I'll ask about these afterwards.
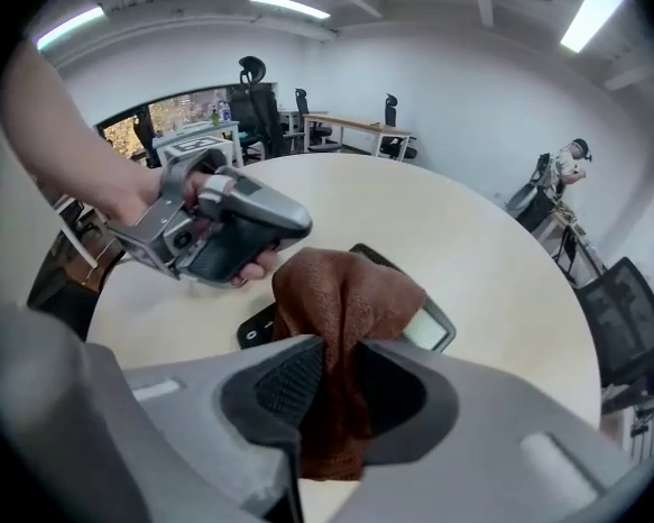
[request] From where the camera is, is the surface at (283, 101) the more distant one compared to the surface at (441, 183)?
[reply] Yep.
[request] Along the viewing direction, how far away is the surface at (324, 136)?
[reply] 272.0 cm.
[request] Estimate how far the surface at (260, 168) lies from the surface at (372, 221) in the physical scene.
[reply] 33.3 cm.
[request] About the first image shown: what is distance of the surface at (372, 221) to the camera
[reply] 29.6 cm.
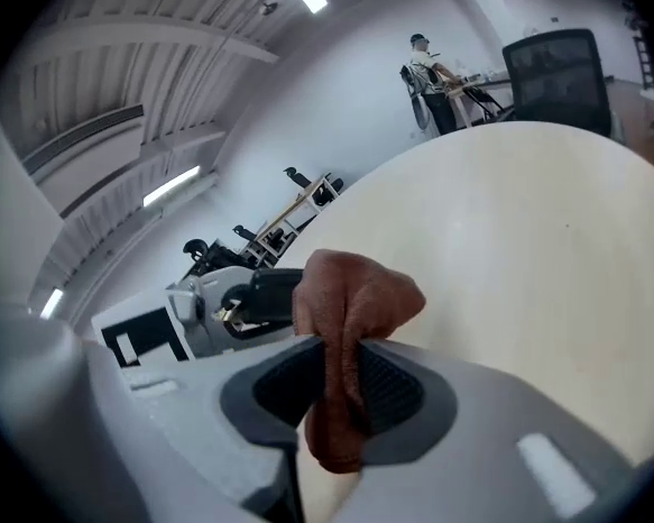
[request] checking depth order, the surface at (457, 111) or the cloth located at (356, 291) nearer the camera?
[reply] The cloth located at (356, 291).
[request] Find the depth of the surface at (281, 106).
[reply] 229.5 cm.
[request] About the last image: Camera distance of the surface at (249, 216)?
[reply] 423.9 cm.
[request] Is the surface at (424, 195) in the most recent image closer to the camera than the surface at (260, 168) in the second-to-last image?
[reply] Yep.
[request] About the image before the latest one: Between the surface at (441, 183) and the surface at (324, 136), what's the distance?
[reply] 311.1 cm.
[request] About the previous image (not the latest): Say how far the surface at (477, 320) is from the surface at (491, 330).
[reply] 2.8 cm.
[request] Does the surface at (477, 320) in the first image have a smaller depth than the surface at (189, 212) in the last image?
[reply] Yep.
